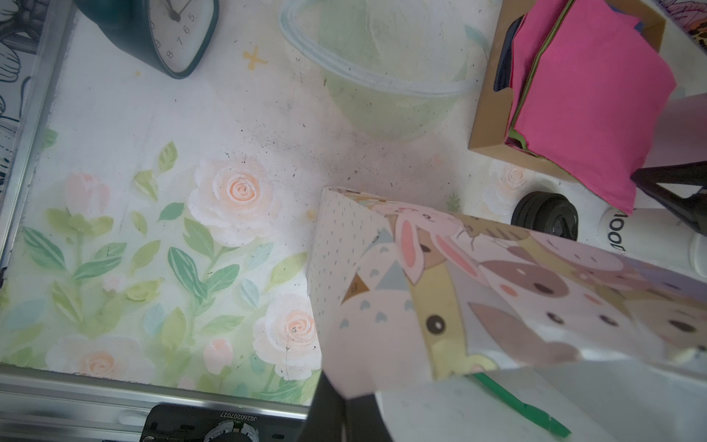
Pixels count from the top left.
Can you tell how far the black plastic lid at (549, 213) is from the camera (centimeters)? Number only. 34.4
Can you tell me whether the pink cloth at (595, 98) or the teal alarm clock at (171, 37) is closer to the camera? teal alarm clock
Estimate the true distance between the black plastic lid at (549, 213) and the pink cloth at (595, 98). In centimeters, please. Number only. 15.4
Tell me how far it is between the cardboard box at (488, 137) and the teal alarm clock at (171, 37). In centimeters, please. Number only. 34.4
